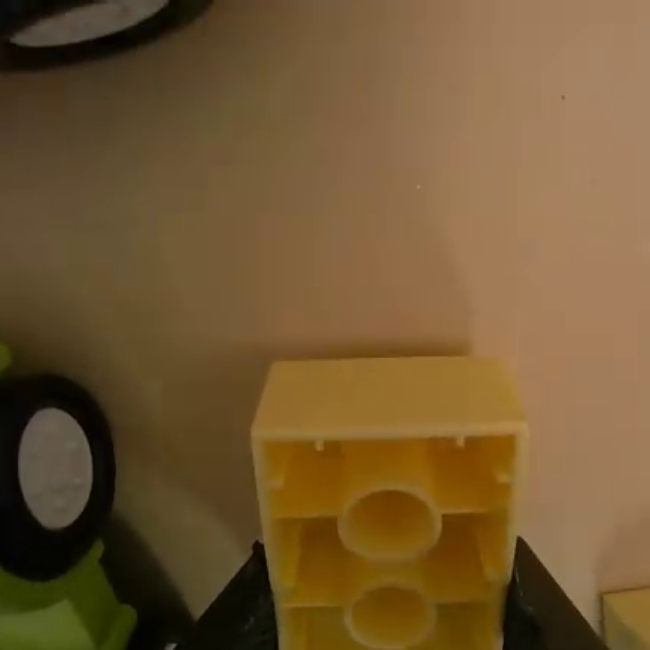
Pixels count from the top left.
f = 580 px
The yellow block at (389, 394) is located 1.4 in from the end effector's fingertips.
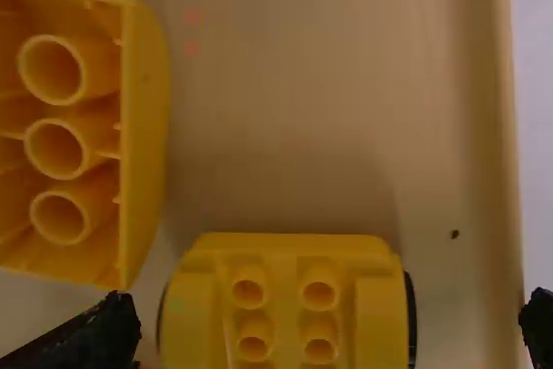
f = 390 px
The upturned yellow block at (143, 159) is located 2.2 in from the end effector's fingertips.
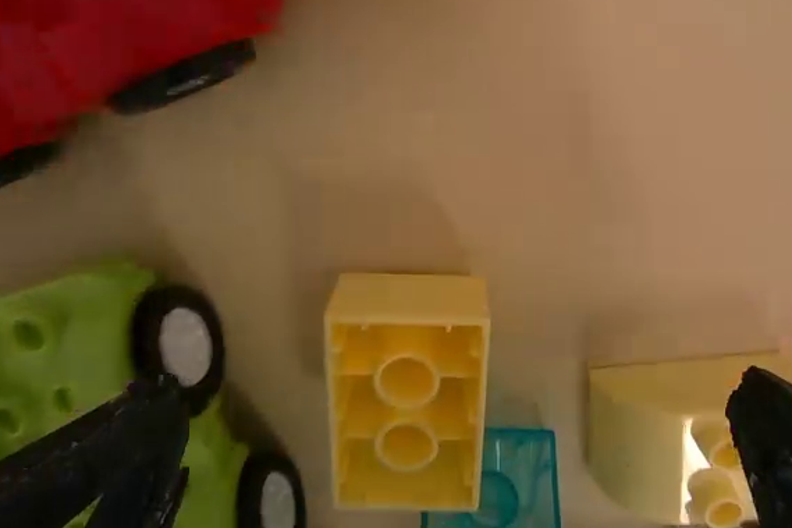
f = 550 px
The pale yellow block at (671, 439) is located 2.4 in from the end effector's fingertips.
